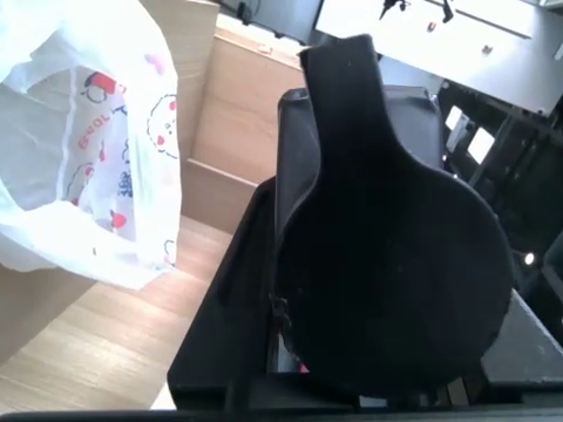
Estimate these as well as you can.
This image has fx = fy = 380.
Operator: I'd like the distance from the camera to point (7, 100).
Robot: 14.8 inches
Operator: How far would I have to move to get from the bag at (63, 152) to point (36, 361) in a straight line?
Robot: 10.6 inches
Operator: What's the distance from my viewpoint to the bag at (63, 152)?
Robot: 18.9 inches
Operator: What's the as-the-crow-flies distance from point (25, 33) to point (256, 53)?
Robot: 20.6 inches
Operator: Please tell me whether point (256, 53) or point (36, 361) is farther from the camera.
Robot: point (256, 53)
